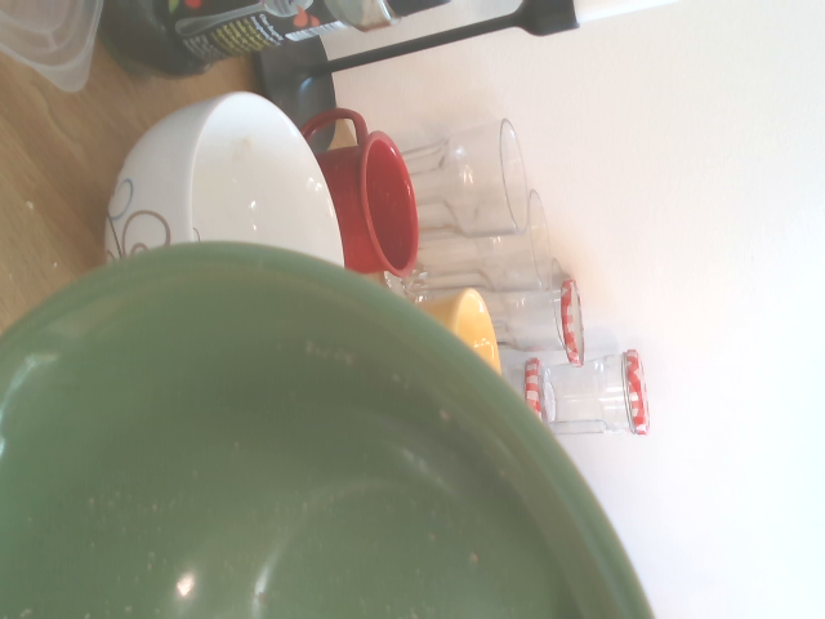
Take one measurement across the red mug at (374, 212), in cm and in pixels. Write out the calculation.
Physical span ≈ 10.8 cm
Endpoints: (341, 109), (394, 273)
Span in the image = sqrt((394 - 341)^2 + (273 - 109)^2) = 172 px
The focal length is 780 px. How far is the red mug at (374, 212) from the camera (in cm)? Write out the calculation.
Distance = focal length * physical span / span in the image = 780 * 10.8 / 172 = 49.0 cm
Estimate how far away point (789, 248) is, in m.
0.63
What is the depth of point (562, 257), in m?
0.68
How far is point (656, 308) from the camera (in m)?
0.68
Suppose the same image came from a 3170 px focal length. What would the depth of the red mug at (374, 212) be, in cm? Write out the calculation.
Distance = focal length * physical span / span in the image = 3170 * 10.8 / 172 = 199.0 cm
